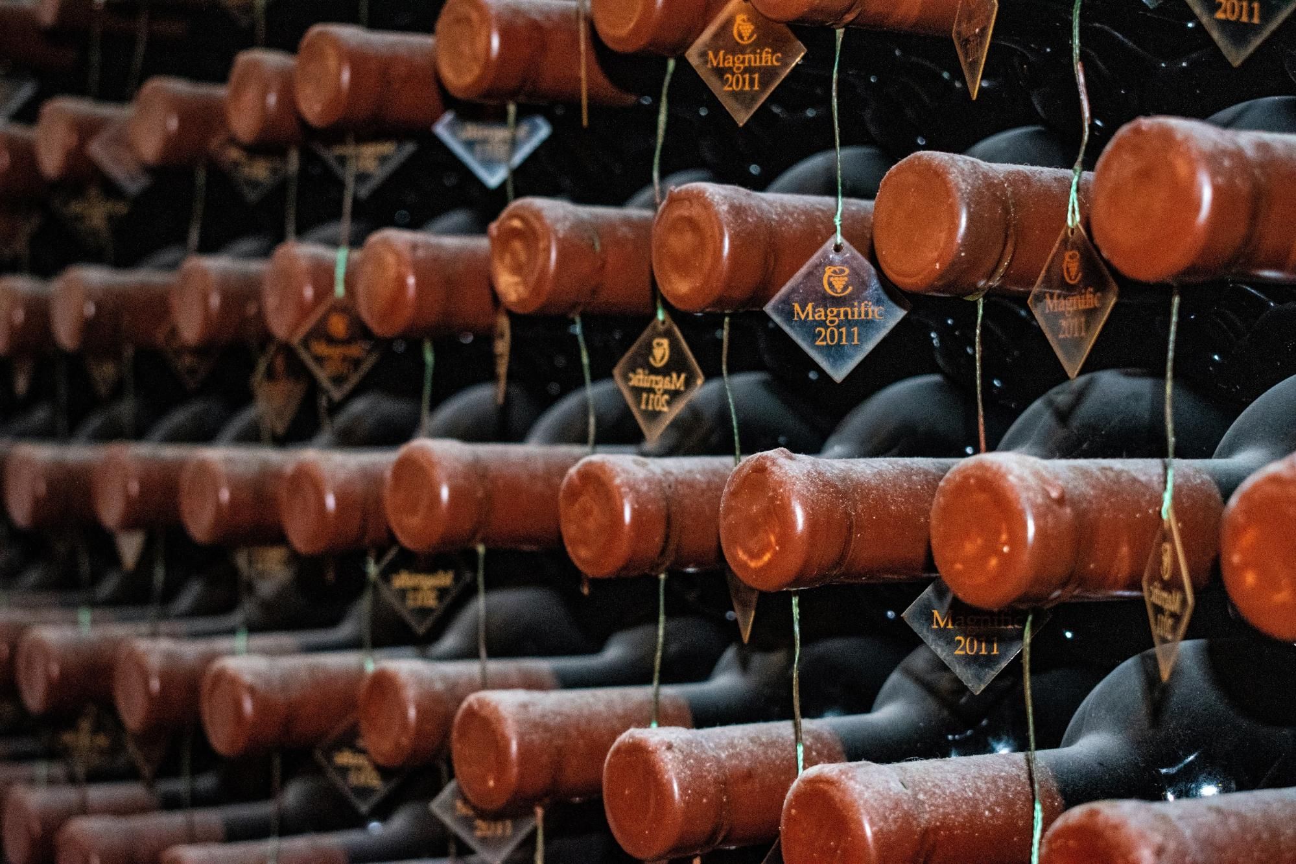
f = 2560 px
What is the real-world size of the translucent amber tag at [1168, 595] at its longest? 35mm
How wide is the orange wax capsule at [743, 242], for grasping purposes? 30mm
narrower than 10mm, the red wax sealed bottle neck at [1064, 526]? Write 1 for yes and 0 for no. 0
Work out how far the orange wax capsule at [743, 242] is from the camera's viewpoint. 622mm
